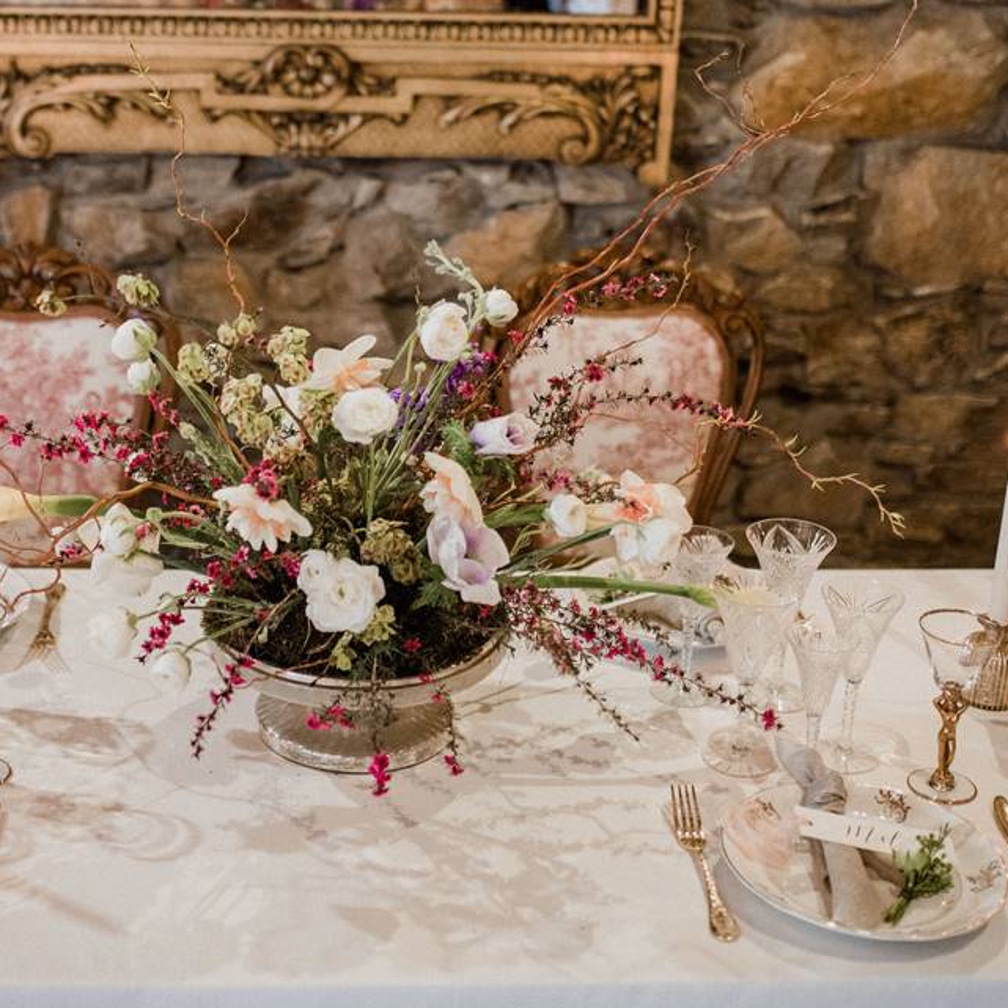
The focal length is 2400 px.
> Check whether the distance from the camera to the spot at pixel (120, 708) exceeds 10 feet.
No
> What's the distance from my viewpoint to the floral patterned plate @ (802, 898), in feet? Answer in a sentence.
From the lens, the floral patterned plate @ (802, 898) is about 6.3 feet away.
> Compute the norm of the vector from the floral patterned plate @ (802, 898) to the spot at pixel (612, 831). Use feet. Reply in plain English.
Straight-line distance, the floral patterned plate @ (802, 898) to the spot at pixel (612, 831): 0.6 feet.
